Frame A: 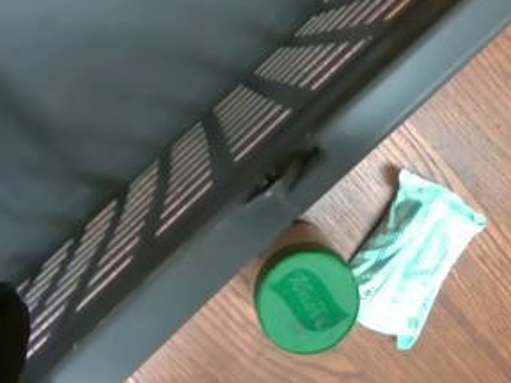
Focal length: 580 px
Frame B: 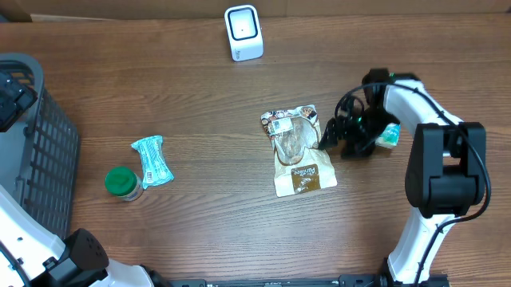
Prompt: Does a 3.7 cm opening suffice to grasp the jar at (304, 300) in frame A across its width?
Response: Nope.

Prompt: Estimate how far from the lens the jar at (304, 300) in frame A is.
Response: 36.1 cm.

